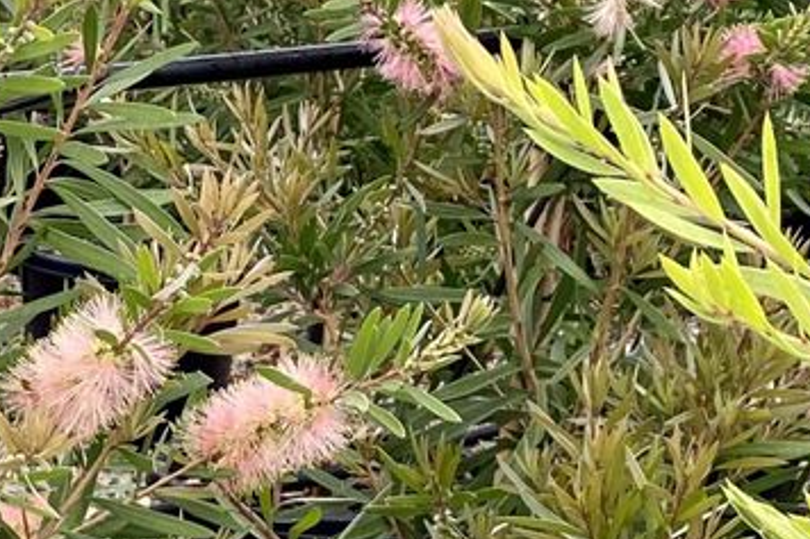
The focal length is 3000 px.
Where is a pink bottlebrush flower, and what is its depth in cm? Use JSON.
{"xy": [89, 369], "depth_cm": 166.3}
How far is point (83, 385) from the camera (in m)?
1.661
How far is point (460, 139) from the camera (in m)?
2.249
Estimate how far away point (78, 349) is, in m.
1.668
